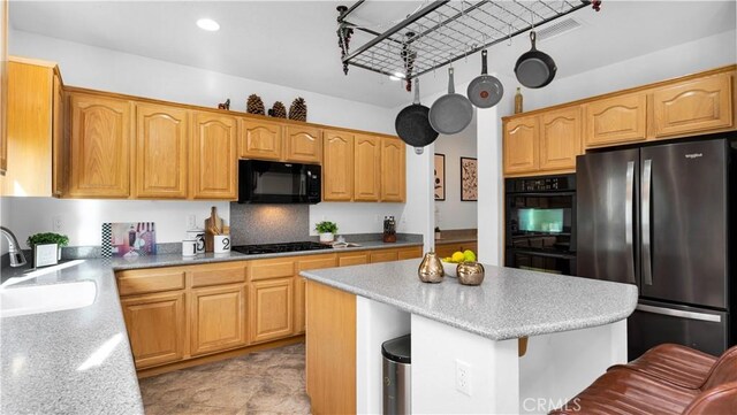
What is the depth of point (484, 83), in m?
2.188
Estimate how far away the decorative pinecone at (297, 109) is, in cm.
392.8
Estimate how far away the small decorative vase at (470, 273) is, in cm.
187.3
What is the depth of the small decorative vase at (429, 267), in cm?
193.6
